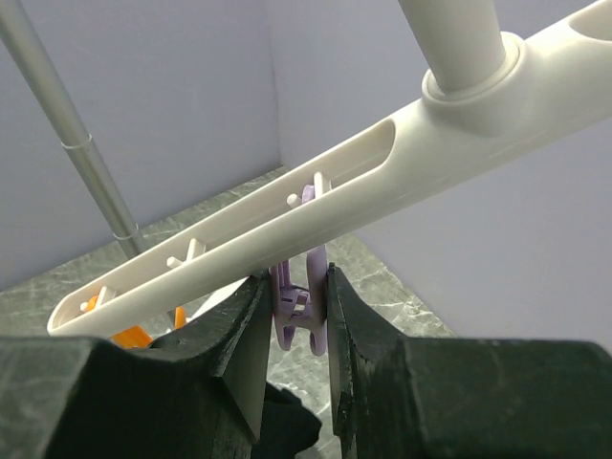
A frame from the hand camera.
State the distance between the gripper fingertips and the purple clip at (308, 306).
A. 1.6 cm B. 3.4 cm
A
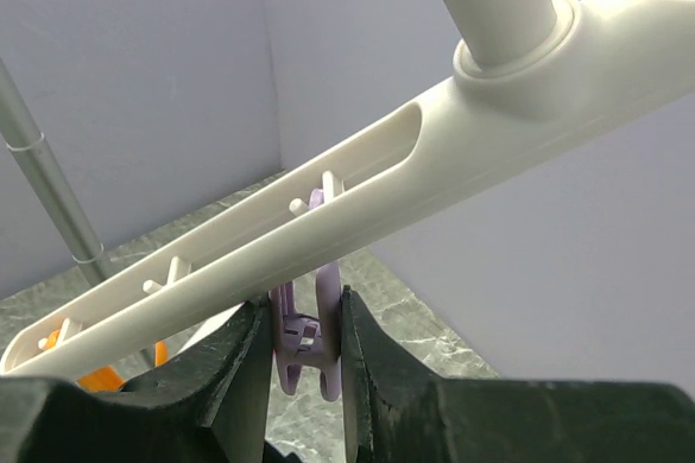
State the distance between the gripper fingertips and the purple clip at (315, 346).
1.6 cm
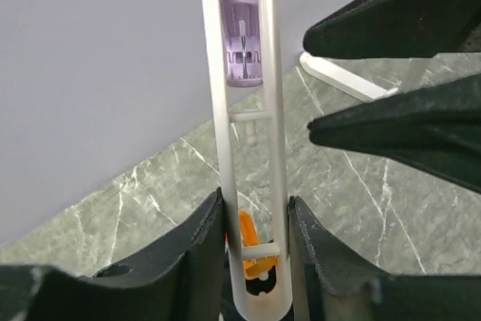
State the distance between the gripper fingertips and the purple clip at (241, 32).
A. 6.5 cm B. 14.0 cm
A
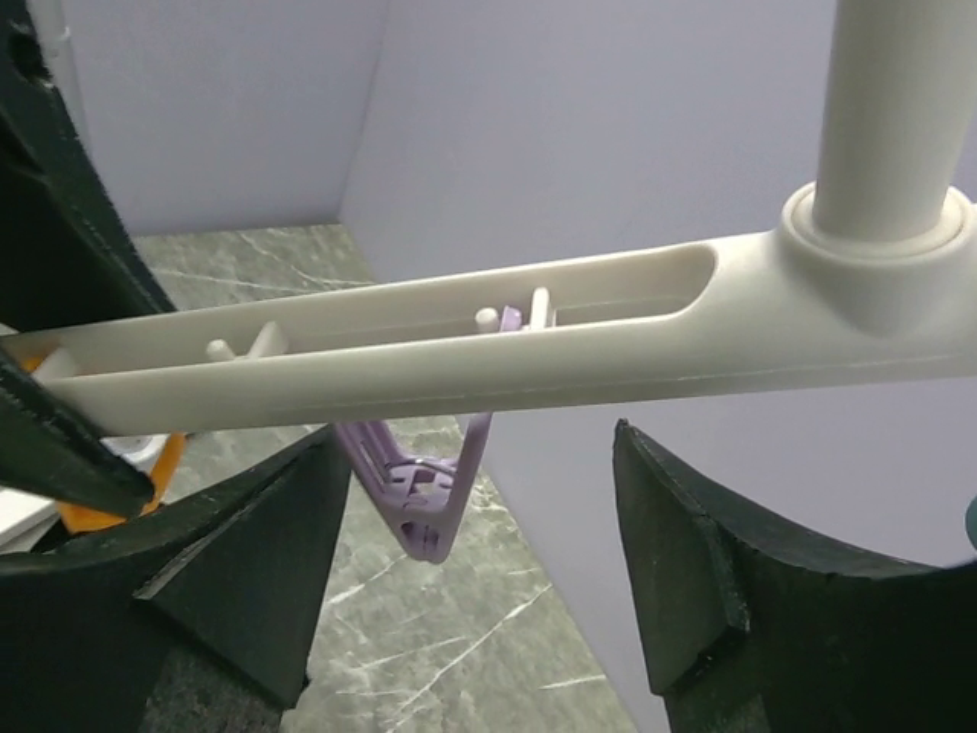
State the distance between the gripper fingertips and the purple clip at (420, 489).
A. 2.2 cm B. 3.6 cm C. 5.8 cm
A
